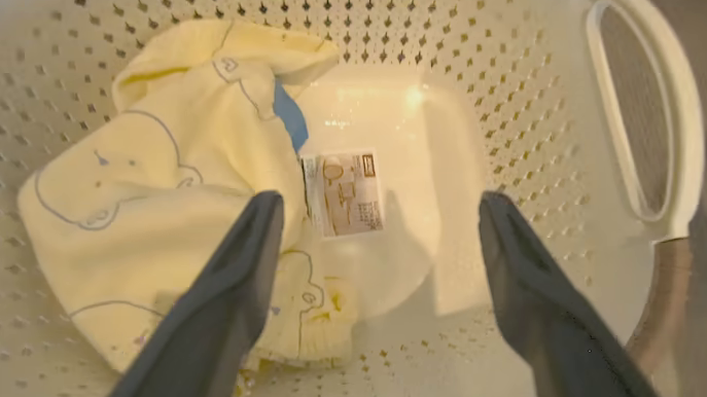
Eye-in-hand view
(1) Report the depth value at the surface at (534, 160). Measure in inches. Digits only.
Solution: 9.1
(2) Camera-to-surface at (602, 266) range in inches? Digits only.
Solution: 7.6
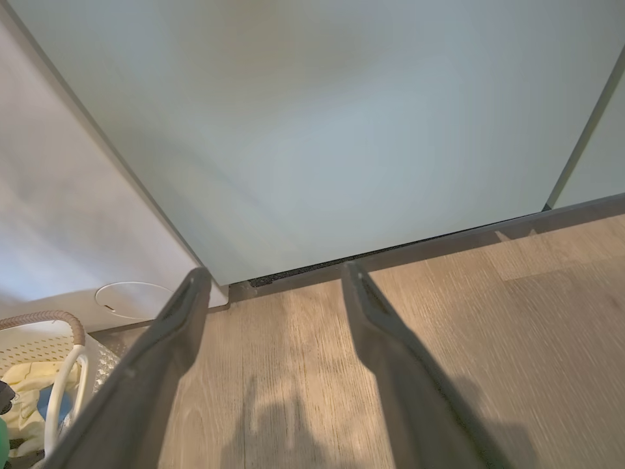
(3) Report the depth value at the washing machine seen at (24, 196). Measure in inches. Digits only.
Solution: 10.0
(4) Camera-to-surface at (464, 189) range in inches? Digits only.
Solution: 13.9
